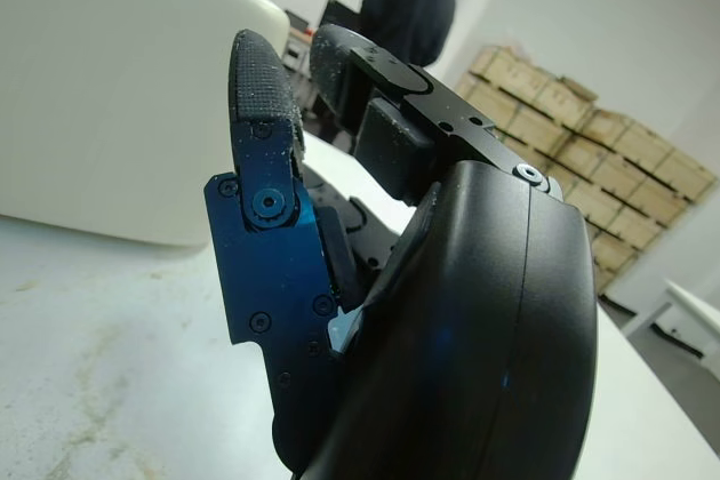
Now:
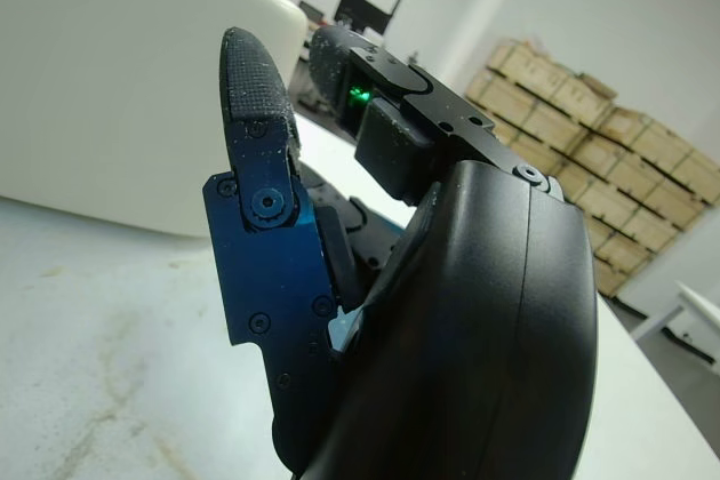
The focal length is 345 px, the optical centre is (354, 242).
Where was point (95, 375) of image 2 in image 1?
[71, 394]
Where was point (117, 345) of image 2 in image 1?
[95, 362]
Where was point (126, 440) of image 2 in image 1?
[105, 463]
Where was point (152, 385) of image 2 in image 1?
[133, 403]
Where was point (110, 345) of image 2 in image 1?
[87, 362]
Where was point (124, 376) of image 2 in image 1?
[102, 395]
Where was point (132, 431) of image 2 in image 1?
[111, 453]
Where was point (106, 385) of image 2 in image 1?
[84, 405]
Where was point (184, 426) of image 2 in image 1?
[168, 446]
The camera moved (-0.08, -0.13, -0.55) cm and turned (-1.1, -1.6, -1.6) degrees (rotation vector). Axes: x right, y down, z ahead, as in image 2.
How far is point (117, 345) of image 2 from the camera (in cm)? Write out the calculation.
Match in image 1: (95, 362)
Lens distortion: small
Without the rotation = (95, 362) rotated by (1.1, 1.6, 1.6) degrees = (108, 345)
Disparity in x = 108 − 117 = -9 px, too small to triangulate
Estimated depth ≈ 16.2 cm
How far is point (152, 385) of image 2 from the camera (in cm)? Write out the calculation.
Match in image 1: (133, 403)
Lens distortion: small
Without the rotation = (133, 403) rotated by (1.1, 1.6, 1.6) degrees = (144, 386)
Disparity in x = 144 − 152 = -8 px, too small to triangulate
Estimated depth ≈ 15.7 cm
